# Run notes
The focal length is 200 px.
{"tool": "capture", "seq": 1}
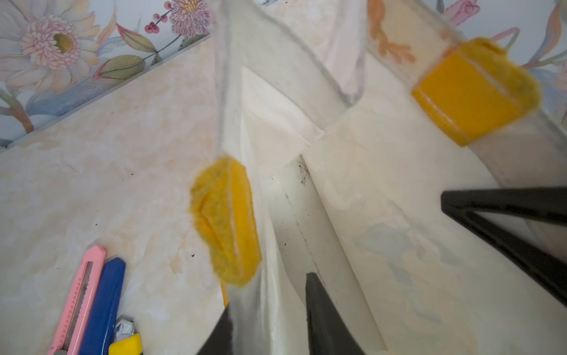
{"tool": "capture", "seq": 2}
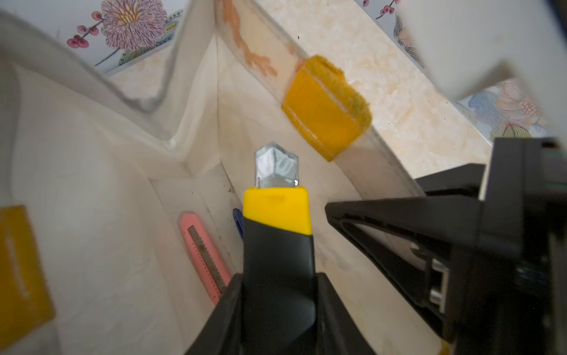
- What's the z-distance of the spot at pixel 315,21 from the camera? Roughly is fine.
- 39cm.
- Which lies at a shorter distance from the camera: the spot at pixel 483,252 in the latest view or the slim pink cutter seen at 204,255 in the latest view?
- Should be the spot at pixel 483,252 in the latest view.
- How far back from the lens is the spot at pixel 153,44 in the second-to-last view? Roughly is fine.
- 32cm or so.
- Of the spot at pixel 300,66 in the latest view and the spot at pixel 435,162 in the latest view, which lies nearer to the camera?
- That would be the spot at pixel 300,66 in the latest view.
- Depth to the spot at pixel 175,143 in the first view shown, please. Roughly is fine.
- I'd estimate 30cm.
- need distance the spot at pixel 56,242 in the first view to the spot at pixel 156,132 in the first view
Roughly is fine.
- I get 17cm.
